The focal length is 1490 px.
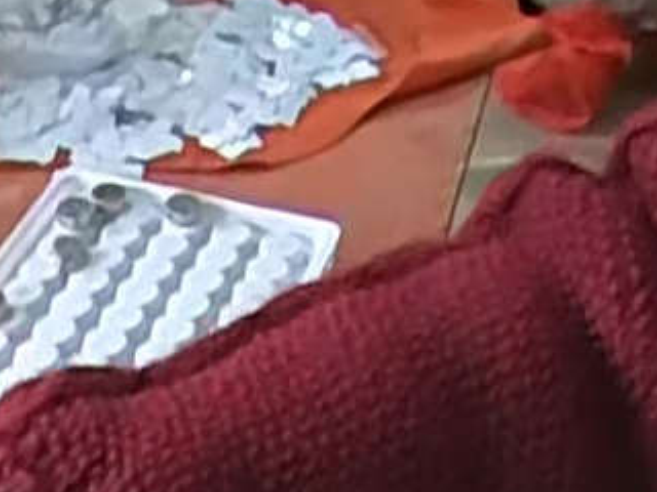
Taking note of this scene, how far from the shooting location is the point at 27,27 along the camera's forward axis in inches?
21.17

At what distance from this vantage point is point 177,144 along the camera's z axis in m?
0.525

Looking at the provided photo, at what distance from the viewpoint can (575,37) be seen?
4.780ft

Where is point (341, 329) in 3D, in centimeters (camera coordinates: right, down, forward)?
(0.2, 1.7, 32.0)

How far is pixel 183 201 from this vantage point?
46.5 cm

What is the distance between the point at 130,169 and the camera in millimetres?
512

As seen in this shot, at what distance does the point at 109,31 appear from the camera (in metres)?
0.539

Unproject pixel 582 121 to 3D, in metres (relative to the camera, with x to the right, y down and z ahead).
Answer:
(0.250, -0.125, 1.520)

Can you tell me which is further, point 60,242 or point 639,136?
point 60,242

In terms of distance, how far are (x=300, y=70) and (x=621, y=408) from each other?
0.276 m

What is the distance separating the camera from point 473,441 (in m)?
0.302

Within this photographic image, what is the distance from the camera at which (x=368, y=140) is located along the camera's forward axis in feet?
1.737

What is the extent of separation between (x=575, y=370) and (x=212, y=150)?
23.1cm

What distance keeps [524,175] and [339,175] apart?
160mm

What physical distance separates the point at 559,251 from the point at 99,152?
0.226 m

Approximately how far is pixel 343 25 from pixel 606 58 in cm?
95.2

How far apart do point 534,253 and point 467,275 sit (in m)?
0.016

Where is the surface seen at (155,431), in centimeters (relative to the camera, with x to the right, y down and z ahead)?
(-3.4, 3.7, 29.5)

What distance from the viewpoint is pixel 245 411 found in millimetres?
301
